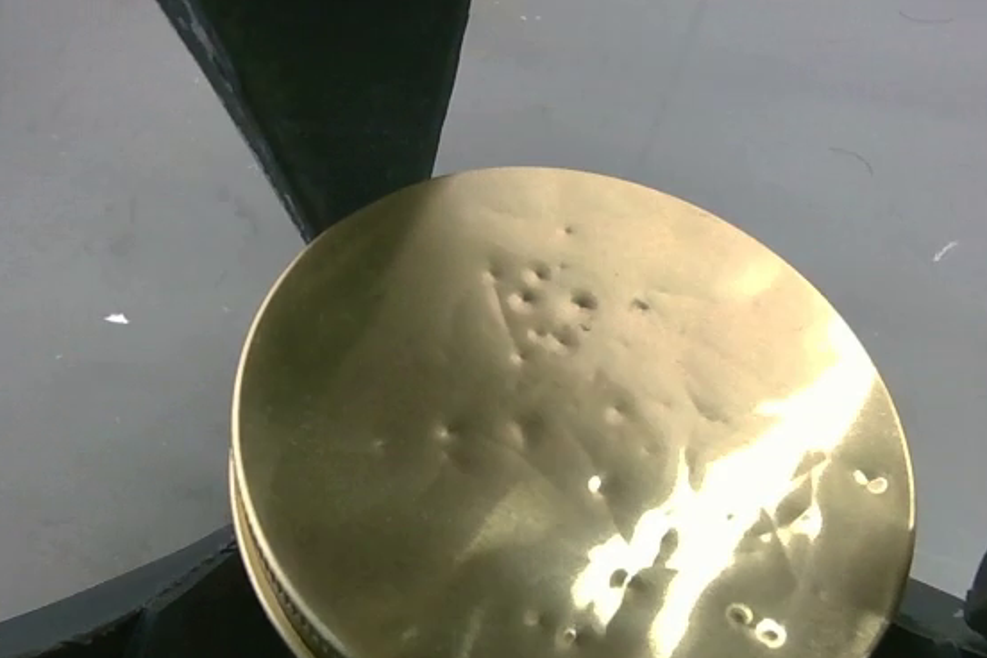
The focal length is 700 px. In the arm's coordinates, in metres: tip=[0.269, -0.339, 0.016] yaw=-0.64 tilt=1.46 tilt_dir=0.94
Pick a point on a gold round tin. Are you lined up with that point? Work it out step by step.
Gold round tin: at (553, 406)
Where the gripper would land if lowered straight down: (512, 514)
Offset right in the picture ≈ 0.008 m
Offset up in the picture ≈ -0.020 m (as if seen from straight overhead; perspective puts the point's pixel above the landing spot)
Picture right, in the arm's axes = (cos(yaw), sin(yaw)) = (cos(-0.64), sin(-0.64)) = (0.802, -0.597)
Picture up, in the arm's axes = (-sin(yaw), cos(yaw)) = (0.597, 0.802)
Move = offset right * picture right + offset up * picture up = 0.008 * (0.802, -0.597) + (-0.020) * (0.597, 0.802) = (-0.006, -0.021) m
New position = tip + move = (0.269, -0.339) + (-0.006, -0.021) = (0.263, -0.360) m
Distance to move = sqrt((-0.006)^2 + (-0.021)^2) = 0.022 m
Lined up (within 0.02 m)? 0.022 >= 0.02, so no
